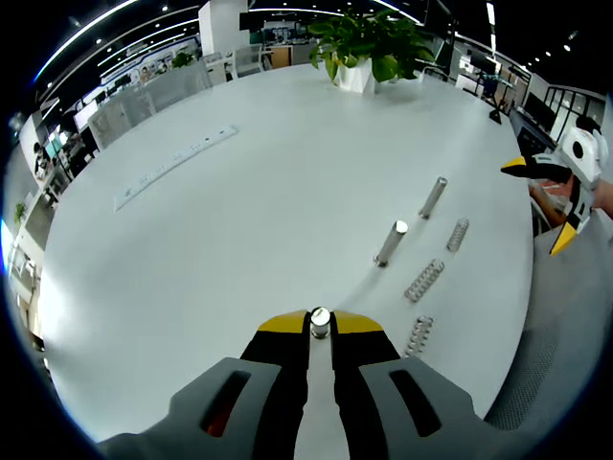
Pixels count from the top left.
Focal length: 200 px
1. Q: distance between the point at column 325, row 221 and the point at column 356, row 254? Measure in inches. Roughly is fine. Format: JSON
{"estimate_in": 2}
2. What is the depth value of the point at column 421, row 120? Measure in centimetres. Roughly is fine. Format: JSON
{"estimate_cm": 42}
